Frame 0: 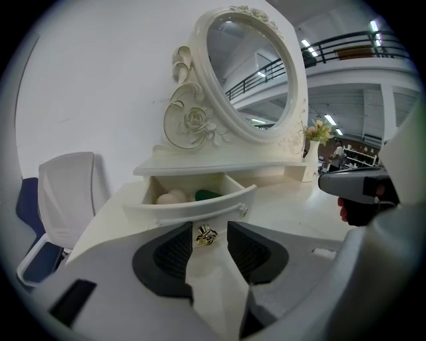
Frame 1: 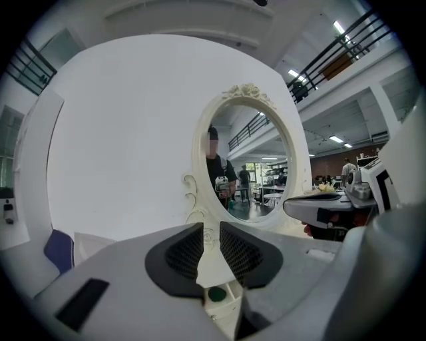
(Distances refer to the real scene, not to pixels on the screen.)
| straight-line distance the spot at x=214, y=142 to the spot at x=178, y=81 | 37.3 cm |
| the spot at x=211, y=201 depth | 33.7 cm |
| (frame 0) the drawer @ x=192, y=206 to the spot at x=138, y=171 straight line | 11.3 cm |
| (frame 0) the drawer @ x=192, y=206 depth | 10.2 cm |
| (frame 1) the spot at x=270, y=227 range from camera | 37.1 cm |
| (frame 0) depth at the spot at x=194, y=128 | 25.2 cm |
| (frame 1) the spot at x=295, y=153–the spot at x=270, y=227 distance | 38.7 cm |
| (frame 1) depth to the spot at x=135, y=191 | 33.4 cm |
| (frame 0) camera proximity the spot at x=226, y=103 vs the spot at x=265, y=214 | The spot at x=265, y=214 |
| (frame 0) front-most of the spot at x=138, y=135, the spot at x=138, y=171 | The spot at x=138, y=171 |
